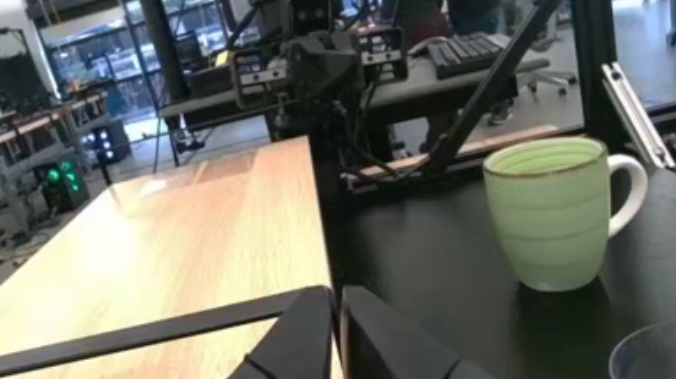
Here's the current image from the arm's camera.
**What's the camera depth reading for the spot at pixel (548, 16)?**
I'd estimate 0.735 metres.

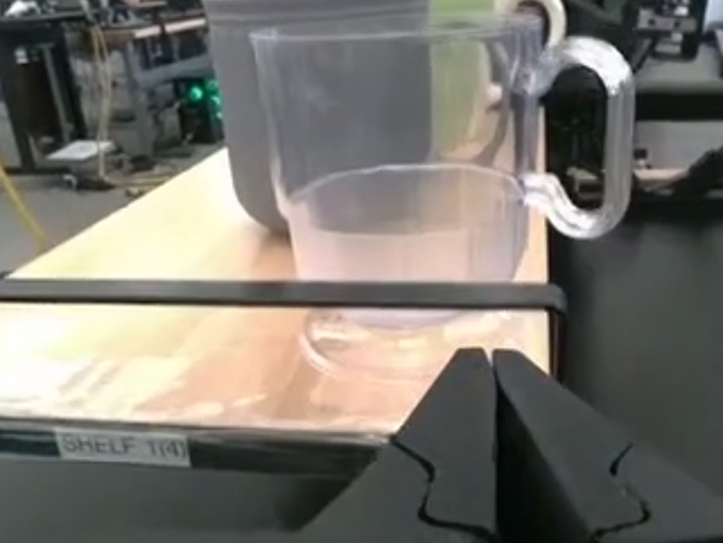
**What's the camera depth reading for the spot at pixel (663, 170)?**
I'd estimate 0.850 metres.

